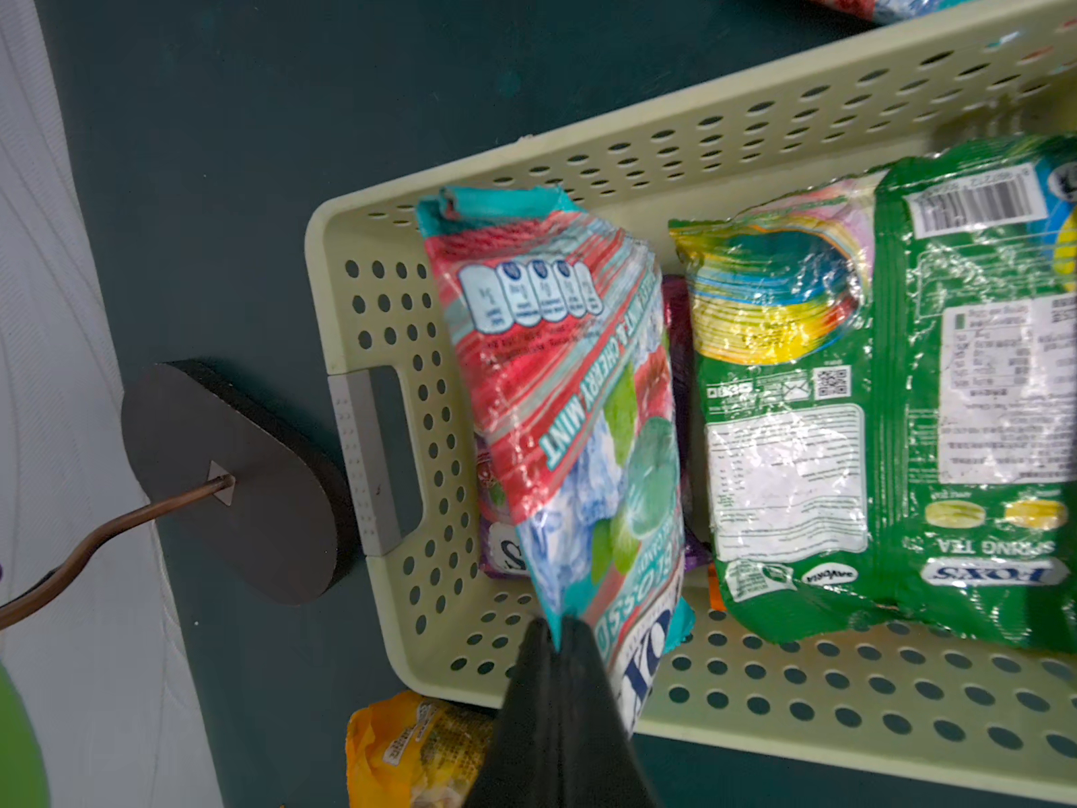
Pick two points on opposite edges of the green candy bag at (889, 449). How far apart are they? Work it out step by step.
Real span ≈ 15.8 cm
Endpoints: (889, 619), (890, 164)
Span in pixels = √((890 − 889)² + (619 − 164)²) = 455 px
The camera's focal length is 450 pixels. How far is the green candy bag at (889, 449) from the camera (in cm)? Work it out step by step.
Depth = focal length × real span ÷ span in pixels = 450 × 15.8 ÷ 455 = 15.6 cm
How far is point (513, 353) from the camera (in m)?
0.08
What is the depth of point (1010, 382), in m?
0.15
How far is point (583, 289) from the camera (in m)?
0.10
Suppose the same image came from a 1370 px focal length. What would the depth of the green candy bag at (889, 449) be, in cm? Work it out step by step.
Depth = focal length × real span ÷ span in pixels = 1370 × 15.8 ÷ 455 = 47.6 cm
